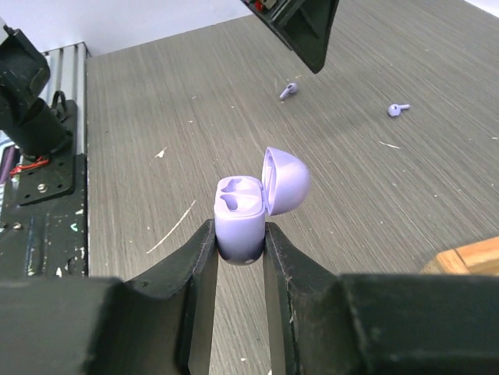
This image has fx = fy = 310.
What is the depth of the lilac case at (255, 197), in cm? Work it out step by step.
Actual size ≈ 4.7 cm
Endpoints: (218, 246), (290, 153)
Apparent size = √((290 - 218)² + (246 - 153)²) = 118 px
Depth = focal length × actual size / apparent size = 310 × 4.7 / 118 = 12.3 cm
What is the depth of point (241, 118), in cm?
43.3
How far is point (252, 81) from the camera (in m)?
0.48
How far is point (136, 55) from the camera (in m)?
0.57
